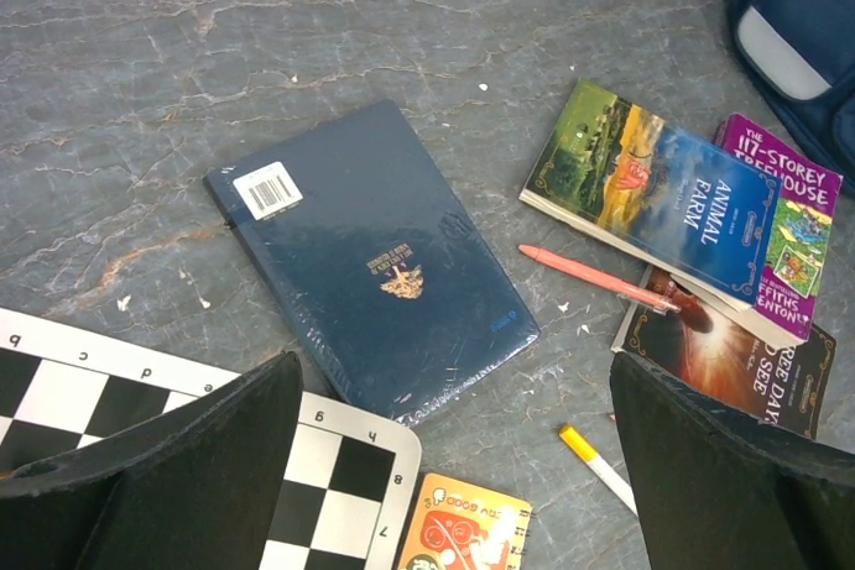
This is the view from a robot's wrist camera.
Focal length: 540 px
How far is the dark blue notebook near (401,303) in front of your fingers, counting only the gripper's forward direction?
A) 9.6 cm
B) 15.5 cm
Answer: B
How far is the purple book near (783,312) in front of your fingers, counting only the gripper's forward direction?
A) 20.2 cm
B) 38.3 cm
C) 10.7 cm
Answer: A
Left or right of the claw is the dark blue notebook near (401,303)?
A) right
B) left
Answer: B
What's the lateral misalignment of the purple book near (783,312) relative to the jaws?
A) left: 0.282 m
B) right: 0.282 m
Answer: B
